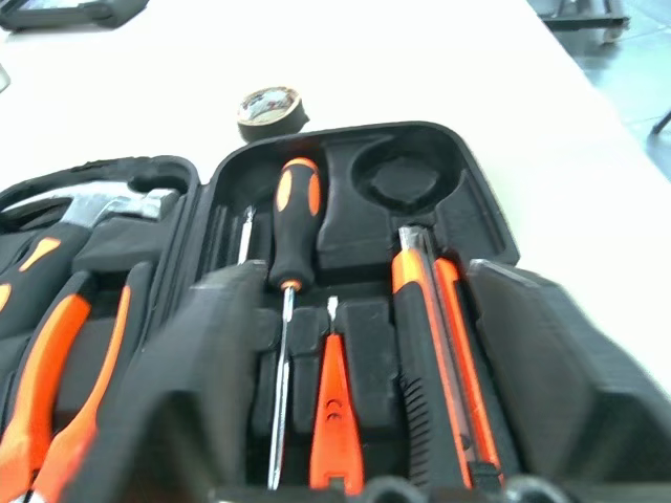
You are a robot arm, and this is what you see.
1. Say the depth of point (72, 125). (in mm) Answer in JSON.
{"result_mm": 363}
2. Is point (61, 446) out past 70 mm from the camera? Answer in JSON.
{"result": true}
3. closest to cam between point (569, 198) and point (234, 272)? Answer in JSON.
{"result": "point (234, 272)"}
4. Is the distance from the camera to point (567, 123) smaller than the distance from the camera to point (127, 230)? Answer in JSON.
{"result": false}
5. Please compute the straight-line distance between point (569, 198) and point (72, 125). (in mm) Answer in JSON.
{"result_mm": 393}
